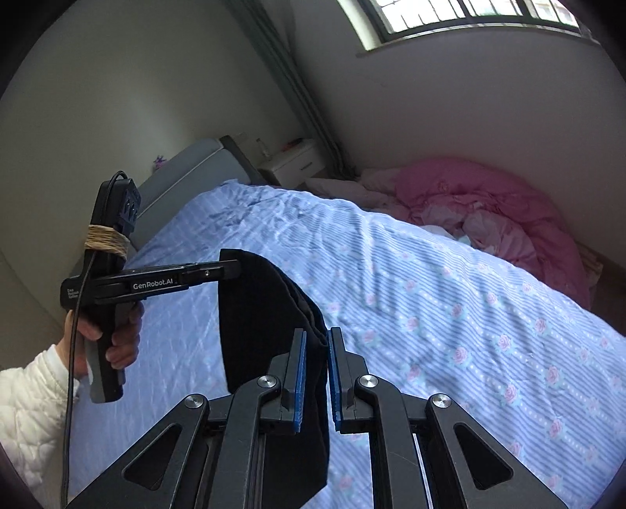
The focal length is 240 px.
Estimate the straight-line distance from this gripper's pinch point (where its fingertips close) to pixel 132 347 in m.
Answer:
0.199

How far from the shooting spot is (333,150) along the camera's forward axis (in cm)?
164.5

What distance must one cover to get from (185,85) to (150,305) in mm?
1669

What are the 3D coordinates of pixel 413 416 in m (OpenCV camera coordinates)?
(0.031, 0.047, 0.061)

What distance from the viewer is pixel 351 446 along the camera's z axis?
0.728 ft

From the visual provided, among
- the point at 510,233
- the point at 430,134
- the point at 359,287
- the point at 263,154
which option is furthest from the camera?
the point at 263,154

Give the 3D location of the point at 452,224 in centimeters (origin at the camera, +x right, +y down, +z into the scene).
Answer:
(54.5, -17.6, 83.8)

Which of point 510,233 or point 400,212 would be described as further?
point 400,212

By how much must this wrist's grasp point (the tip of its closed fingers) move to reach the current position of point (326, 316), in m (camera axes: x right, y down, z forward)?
(0.015, 0.039, 0.248)

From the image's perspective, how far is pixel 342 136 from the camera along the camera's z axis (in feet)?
5.040

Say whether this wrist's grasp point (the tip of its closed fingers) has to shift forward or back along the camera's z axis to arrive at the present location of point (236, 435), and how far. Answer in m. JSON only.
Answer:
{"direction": "back", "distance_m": 0.079}

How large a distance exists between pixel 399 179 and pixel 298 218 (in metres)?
0.803

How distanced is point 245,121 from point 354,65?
1.015 metres

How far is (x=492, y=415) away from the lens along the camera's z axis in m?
0.172

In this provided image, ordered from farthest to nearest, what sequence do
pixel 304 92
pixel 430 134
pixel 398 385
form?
pixel 304 92 > pixel 430 134 > pixel 398 385

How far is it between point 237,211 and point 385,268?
74.0 cm

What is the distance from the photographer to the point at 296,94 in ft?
4.336

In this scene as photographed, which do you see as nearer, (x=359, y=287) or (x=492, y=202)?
(x=359, y=287)

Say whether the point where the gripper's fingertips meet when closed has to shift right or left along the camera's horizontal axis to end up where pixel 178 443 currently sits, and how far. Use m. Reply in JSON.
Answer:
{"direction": "left", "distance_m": 0.038}

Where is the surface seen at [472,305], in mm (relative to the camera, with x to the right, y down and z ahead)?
(214, 50, 277)

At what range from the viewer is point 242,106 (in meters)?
1.537

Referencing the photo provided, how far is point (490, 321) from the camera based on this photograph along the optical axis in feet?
0.816

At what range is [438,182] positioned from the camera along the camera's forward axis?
934 mm

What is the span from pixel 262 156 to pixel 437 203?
1.408 metres

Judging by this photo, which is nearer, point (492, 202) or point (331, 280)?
point (331, 280)

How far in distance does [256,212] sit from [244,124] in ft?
4.155

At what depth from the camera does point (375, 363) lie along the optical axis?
11.33 inches
